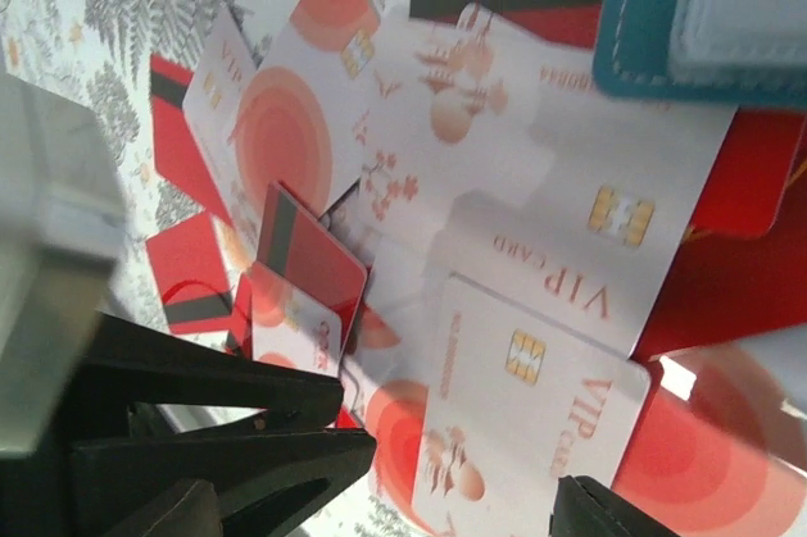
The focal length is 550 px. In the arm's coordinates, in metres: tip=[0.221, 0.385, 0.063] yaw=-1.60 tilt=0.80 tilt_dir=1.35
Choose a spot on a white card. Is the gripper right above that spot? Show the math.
White card: at (535, 397)
Spot straight below the gripper: (552, 409)
Gap right in the image ≈ -0.004 m
Gap up in the image ≈ 0.002 m
Image right, in the arm's axes = (cos(yaw), sin(yaw)) = (cos(-1.60), sin(-1.60)) = (-0.029, -1.000)
Image up, in the arm's axes = (-sin(yaw), cos(yaw)) = (1.000, -0.029)
Move = gap right × image right + gap up × image up = -0.004 × (-0.029, -1.000) + 0.002 × (1.000, -0.029) = (0.002, 0.004) m
New position = tip + move = (0.221, 0.385) + (0.002, 0.004) = (0.223, 0.389) m
Distance to move = √(0.002² + 0.004²) = 0.004 m
Lined up (within 0.02 m)? 0.004 < 0.02, so yes
